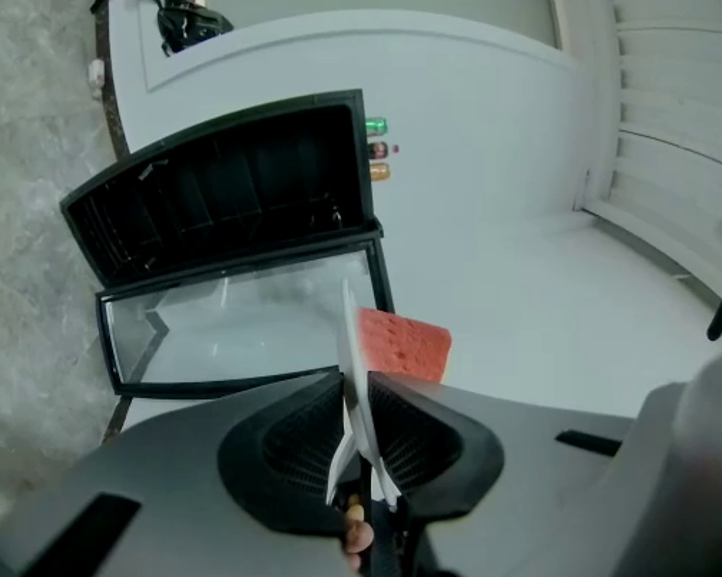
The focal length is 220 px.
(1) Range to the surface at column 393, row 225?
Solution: around 91.4 centimeters
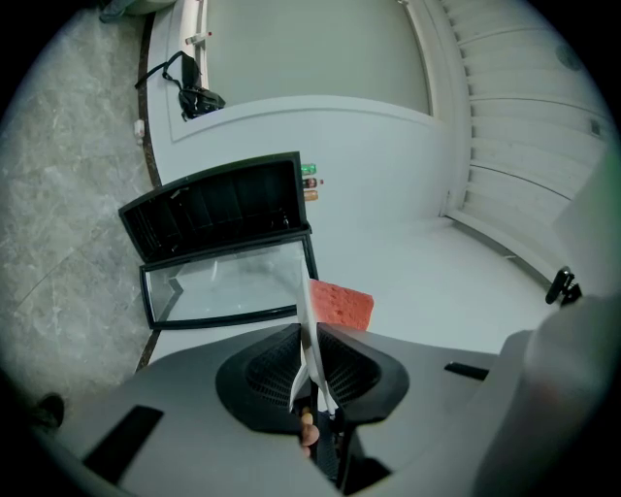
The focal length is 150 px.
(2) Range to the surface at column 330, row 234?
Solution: around 111.9 centimeters
